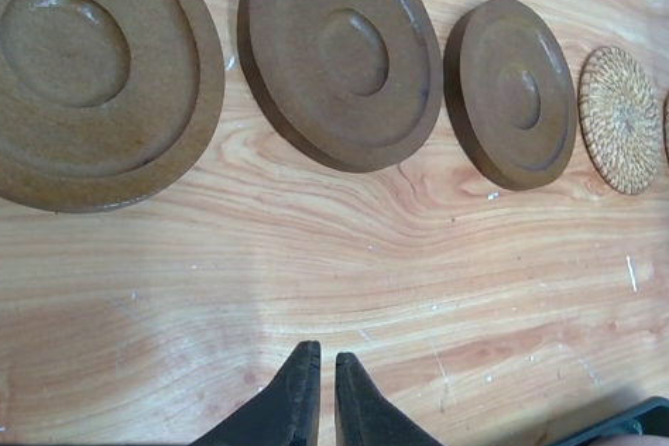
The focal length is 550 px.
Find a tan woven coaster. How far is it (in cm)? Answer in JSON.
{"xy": [618, 105], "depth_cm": 39.1}
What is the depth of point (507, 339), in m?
0.313
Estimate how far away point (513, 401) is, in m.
0.312
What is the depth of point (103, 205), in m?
0.183
